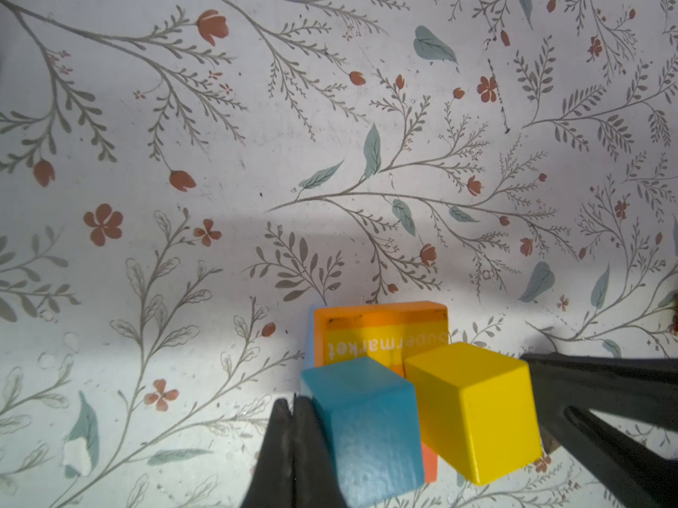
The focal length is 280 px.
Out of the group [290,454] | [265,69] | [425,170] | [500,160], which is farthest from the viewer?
[500,160]

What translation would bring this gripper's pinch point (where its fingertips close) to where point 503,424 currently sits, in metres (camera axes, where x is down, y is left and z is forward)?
(0.002, -0.068, 0.009)

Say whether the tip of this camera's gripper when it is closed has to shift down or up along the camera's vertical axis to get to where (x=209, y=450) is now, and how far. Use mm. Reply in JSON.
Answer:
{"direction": "down", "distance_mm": 41}

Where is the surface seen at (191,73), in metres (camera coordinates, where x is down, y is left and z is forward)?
(-0.084, 0.073, 0.130)

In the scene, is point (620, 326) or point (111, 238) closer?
point (111, 238)

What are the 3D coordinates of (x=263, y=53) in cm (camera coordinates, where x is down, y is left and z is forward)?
(-9.8, 4.0, 14.4)

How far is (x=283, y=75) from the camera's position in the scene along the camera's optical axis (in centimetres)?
14.8

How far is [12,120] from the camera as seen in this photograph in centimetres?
10.1

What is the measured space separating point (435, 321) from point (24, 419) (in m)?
0.182

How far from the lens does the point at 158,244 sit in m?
0.124

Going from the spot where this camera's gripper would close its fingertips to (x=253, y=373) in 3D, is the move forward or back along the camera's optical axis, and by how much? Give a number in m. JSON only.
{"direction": "forward", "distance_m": 0.049}

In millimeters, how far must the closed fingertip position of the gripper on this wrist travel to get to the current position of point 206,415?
68

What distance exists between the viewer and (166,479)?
4.95 inches

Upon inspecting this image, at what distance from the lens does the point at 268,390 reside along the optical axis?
0.145 m

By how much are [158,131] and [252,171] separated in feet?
0.155

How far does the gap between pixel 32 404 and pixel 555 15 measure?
376 mm

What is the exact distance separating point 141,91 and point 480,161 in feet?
0.651

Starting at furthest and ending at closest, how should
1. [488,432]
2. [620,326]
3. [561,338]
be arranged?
[620,326] → [561,338] → [488,432]

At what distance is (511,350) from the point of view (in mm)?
209

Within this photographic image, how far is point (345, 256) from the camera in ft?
0.532

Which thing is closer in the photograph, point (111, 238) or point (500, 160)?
point (111, 238)

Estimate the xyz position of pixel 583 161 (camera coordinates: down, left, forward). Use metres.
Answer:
(-0.063, -0.173, 0.236)

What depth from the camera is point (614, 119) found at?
0.249 meters

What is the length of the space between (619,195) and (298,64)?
0.256 m

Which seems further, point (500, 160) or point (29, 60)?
point (500, 160)

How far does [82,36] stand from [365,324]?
173 millimetres

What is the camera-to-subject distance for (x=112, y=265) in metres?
0.116
